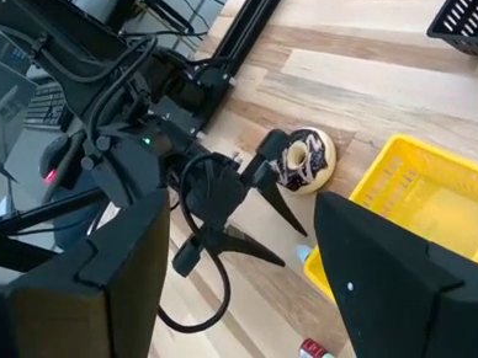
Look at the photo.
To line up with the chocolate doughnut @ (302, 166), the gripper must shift right.
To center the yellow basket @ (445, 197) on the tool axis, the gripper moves 205 mm right and 120 mm down.
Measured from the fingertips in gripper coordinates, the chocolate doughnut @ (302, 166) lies 100 mm right, 138 mm down and 326 mm forward.
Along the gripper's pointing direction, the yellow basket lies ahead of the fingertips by 222 mm.
